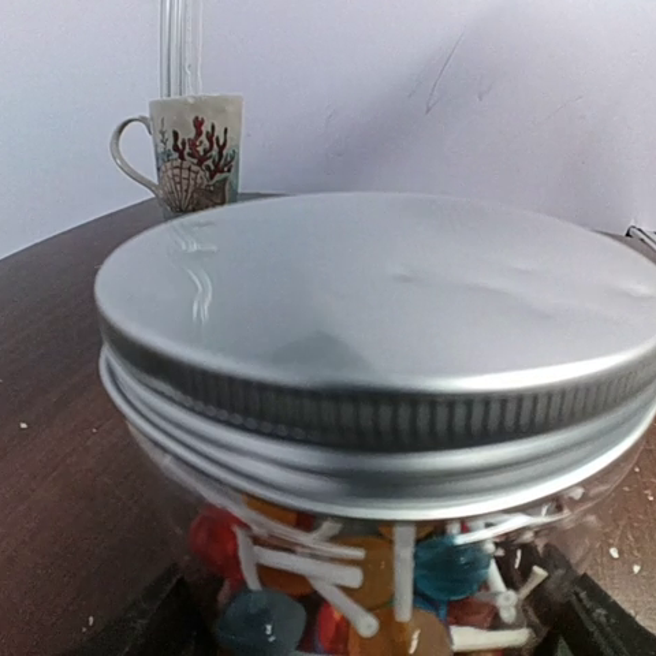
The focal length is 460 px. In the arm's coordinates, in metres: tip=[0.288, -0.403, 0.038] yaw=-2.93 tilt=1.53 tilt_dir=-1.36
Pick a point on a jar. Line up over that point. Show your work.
Jar: at (388, 397)
Where the gripper would land: (369, 638)
Gap right in the image ≈ 0.000 m
Gap up in the image ≈ -0.021 m, after correcting for the viewing angle (in raw pixels, the point is above the landing spot)
Image right, in the arm's axes = (cos(yaw), sin(yaw)) = (cos(-2.93), sin(-2.93)) = (-0.978, -0.210)
Image up, in the arm's axes = (-sin(yaw), cos(yaw)) = (0.210, -0.978)
Move = gap right * image right + gap up * image up = 0.000 * (-0.978, -0.210) + (-0.021) * (0.210, -0.978) = (-0.004, 0.021) m
Goal = tip + move = (0.288, -0.403) + (-0.004, 0.021) = (0.284, -0.382) m
Length of the move = sqrt((-0.004)^2 + 0.021^2) = 0.021 m
Lined up to begin with (within 0.02 m)? 0.021 >= 0.02, so no
